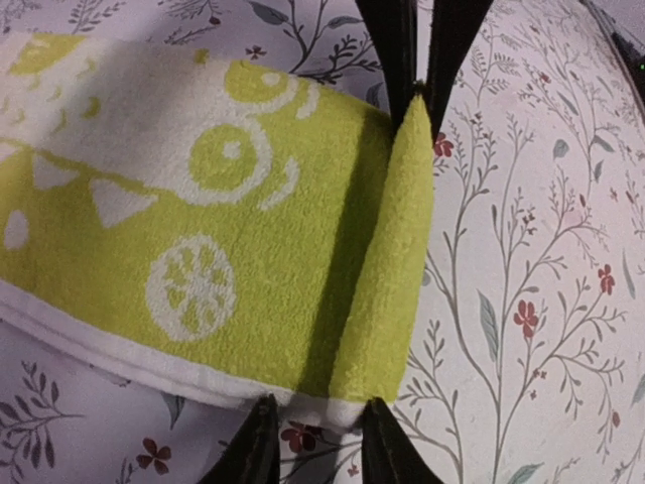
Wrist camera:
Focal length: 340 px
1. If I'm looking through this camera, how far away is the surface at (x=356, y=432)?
about 3.7 inches
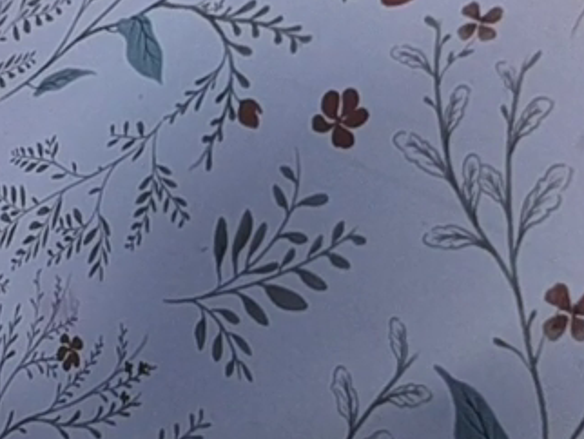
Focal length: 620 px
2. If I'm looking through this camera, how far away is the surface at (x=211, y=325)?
about 7.0 inches
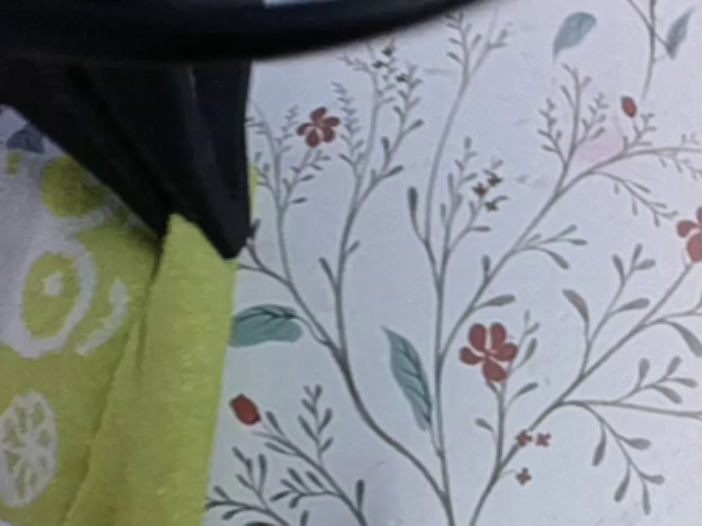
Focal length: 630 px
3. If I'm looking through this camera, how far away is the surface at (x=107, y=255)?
about 6.9 inches
